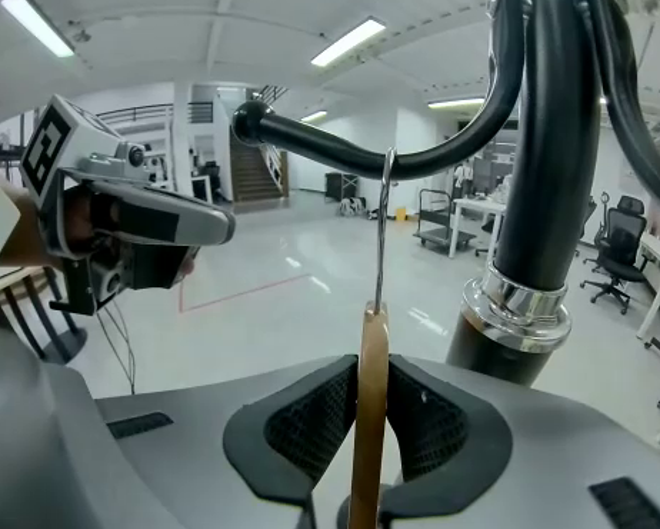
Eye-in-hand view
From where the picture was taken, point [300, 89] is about 338.4 centimeters away.
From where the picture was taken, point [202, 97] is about 581.0 centimeters away.
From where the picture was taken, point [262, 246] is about 310.0 centimeters away.
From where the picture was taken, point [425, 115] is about 367.0 centimeters away.
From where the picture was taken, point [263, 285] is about 212.0 centimeters away.
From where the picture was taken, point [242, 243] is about 325.8 centimeters away.
